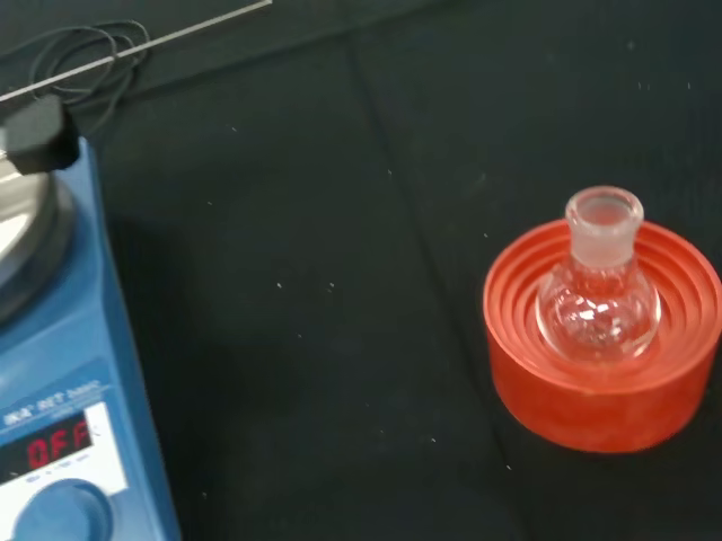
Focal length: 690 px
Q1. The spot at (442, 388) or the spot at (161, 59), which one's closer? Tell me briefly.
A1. The spot at (442, 388).

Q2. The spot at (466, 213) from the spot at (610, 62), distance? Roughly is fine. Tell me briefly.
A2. About 16cm.

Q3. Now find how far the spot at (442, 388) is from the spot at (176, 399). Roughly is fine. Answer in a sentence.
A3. I get 14cm.

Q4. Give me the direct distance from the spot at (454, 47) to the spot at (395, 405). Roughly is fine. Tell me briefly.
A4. About 29cm, straight-line.

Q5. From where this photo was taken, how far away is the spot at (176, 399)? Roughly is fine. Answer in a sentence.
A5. I'd say 36cm.

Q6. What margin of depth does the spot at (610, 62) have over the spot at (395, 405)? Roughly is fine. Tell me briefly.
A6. 13cm, approximately.

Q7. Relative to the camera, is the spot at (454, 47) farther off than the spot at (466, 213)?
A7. Yes.

